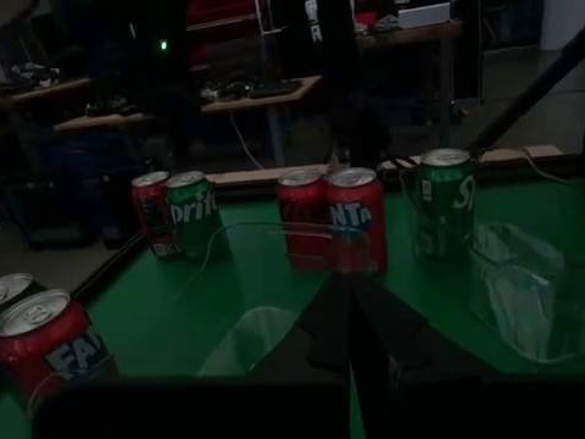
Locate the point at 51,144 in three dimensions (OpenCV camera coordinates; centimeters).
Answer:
(-177.9, -55.5, 296.9)

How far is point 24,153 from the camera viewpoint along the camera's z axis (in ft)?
10.066

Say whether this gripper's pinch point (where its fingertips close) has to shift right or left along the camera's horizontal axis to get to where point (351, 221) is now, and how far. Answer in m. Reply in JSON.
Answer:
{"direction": "right", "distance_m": 0.053}

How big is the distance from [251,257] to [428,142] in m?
2.856

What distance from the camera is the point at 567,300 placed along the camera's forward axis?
15.28 inches

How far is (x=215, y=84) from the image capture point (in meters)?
2.771

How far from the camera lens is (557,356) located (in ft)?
1.090

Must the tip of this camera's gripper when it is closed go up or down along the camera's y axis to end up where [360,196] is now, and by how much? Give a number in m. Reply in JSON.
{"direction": "up", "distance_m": 0.045}

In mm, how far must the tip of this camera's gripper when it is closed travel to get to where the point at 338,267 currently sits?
387

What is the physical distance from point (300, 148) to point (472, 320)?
3027 mm

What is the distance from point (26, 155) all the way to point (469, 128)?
3.514 m

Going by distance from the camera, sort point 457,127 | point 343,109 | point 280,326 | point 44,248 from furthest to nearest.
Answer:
point 457,127 → point 44,248 → point 343,109 → point 280,326

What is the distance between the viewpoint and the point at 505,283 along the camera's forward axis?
0.430 m

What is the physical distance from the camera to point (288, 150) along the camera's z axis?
307.7 cm

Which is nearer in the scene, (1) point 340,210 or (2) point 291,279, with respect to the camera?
(1) point 340,210

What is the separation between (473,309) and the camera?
0.405 m

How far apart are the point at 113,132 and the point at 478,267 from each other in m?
3.073

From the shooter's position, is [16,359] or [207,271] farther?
[207,271]

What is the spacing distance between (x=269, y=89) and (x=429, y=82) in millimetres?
1375

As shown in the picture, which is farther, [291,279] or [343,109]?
[343,109]

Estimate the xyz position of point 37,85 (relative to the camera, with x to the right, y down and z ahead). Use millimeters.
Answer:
(-2144, -1122, 3376)

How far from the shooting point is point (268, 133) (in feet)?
9.732

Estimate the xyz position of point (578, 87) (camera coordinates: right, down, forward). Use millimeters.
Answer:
(2853, -1320, 3808)

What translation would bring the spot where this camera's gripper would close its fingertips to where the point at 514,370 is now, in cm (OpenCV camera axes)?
(17.8, 11.0, 22.1)

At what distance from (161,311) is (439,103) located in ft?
10.200

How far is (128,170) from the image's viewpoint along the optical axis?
2501 millimetres

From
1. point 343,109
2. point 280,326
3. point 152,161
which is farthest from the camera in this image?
point 152,161
